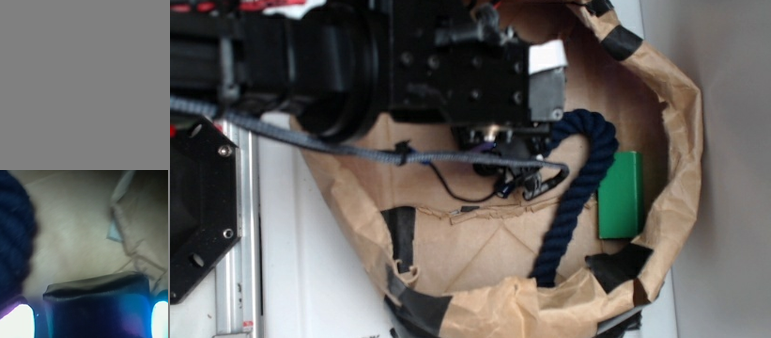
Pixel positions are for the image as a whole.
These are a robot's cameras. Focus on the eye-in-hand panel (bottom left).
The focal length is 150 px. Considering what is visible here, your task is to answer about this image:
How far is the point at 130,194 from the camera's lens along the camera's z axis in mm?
83

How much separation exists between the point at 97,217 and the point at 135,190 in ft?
0.09

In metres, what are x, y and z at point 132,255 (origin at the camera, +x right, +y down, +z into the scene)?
(0.026, 0.001, 0.081)

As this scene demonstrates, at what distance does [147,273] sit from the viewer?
0.08 meters

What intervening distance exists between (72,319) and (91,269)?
2.7cm

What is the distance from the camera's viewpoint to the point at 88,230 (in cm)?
8.2

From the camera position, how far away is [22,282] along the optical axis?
0.08 meters

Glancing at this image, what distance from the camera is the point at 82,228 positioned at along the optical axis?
0.08 m

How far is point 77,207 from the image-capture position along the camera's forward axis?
0.08 metres

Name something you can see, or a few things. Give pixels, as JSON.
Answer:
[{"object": "black box", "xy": [98, 317]}]

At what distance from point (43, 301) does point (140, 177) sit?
0.283ft

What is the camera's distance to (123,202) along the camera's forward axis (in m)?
0.08

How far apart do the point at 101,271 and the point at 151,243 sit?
1.25 inches

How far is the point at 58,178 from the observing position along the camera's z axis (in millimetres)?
81

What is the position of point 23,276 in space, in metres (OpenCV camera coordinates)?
(-0.031, 0.011, 0.077)
